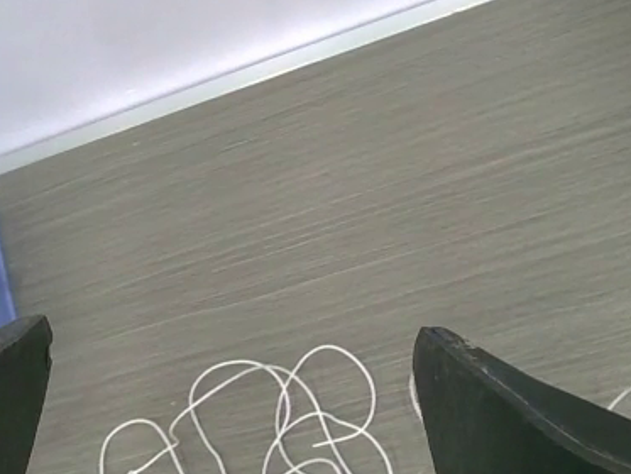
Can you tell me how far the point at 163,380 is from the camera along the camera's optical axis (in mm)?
492

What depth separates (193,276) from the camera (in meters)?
0.524

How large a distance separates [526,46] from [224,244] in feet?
0.923

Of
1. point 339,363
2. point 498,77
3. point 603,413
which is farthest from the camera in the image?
point 498,77

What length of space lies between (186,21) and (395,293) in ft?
0.954

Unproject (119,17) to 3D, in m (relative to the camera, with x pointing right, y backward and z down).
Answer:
(-0.164, -0.544, -0.183)

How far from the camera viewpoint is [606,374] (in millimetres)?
425

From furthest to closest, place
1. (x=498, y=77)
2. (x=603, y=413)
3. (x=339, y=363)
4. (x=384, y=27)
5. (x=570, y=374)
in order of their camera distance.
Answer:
(x=384, y=27) > (x=498, y=77) > (x=339, y=363) > (x=570, y=374) > (x=603, y=413)

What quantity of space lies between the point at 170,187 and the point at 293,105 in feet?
0.415

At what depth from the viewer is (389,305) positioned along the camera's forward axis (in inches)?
18.72

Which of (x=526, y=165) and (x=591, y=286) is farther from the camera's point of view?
(x=526, y=165)

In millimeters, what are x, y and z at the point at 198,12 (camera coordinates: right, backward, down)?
(-99, -557, -189)

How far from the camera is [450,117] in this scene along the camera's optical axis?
0.527 m

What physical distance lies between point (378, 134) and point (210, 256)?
6.47 inches

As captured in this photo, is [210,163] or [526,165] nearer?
[526,165]

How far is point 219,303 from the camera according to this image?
1.667 feet

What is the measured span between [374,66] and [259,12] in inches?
4.31

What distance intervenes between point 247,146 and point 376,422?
25.2 cm

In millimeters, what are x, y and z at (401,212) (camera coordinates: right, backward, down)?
(63, -504, -18)

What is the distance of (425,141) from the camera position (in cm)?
52.3

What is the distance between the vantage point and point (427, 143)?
1.715 feet

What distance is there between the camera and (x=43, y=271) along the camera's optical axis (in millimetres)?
563

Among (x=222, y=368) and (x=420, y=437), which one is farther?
(x=222, y=368)
